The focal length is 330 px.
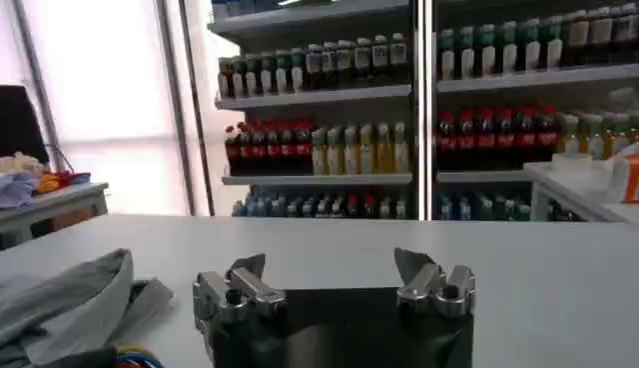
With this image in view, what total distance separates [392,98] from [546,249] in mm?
1272

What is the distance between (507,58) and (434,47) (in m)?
0.31

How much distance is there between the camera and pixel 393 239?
59.1 centimetres

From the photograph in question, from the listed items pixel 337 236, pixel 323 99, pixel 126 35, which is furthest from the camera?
pixel 126 35

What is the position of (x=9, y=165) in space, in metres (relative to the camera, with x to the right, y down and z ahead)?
(-1.153, -0.091, 1.203)

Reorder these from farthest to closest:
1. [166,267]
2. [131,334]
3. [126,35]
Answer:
[126,35] > [166,267] > [131,334]

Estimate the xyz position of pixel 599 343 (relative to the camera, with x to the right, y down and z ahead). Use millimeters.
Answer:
(267, 147, 316)

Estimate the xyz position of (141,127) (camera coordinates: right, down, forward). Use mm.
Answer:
(-1346, -464, 2429)

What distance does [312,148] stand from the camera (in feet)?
4.87

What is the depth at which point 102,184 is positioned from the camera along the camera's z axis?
1349 millimetres

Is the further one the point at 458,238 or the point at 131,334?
the point at 458,238

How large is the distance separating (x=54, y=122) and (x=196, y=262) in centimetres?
294.0

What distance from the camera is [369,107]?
1.68 m

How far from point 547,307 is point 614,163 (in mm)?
557

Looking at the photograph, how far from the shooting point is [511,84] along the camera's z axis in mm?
1225

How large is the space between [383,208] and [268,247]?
0.92 metres

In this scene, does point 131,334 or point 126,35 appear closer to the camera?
point 131,334

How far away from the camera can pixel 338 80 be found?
4.750 ft

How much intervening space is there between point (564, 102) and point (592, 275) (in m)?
1.35

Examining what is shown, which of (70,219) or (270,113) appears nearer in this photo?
(270,113)

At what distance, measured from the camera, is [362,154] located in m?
1.42

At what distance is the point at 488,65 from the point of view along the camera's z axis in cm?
125.9

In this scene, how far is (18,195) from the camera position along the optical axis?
1.09 metres
